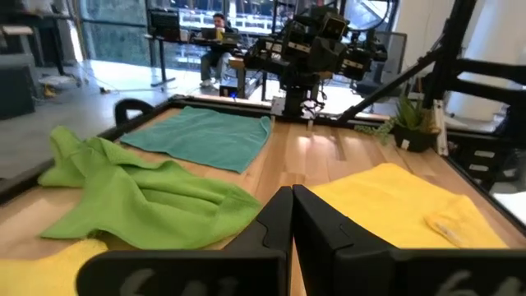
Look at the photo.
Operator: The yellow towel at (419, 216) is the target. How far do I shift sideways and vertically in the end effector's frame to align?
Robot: right by 21.9 cm, down by 17.2 cm
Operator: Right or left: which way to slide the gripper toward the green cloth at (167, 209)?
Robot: left
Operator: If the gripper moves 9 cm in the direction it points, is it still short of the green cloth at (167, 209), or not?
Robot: yep
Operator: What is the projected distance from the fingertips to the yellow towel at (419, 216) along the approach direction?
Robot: roughly 24.3 cm
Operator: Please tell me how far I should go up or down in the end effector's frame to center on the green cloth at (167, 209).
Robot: down by 13.0 cm
